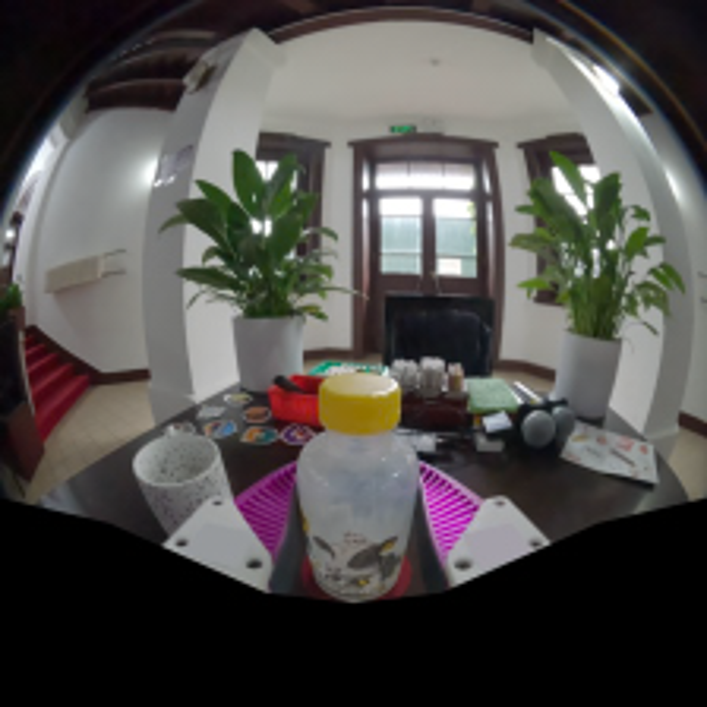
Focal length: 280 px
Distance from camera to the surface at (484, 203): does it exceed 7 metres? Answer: no
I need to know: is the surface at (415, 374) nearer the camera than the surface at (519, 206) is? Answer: yes
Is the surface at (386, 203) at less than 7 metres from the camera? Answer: yes
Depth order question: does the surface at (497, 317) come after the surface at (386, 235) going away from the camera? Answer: no
